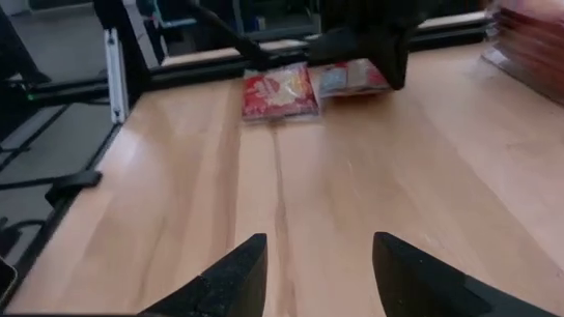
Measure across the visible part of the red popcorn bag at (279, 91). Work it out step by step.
Actual size ≈ 10.0 cm
Endpoints: (243, 96), (312, 88)
Size in the image = √((312 - 243)² + (96 - 88)²) = 69 px
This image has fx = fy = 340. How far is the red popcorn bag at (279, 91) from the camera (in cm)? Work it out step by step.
Depth = focal length × actual size / size in the image = 340 × 10.0 / 69 = 49.3 cm
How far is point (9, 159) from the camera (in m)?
2.22
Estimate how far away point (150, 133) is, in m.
0.47
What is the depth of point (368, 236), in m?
0.28
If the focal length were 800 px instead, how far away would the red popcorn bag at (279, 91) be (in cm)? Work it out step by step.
Depth = focal length × actual size / size in the image = 800 × 10.0 / 69 = 115.9 cm
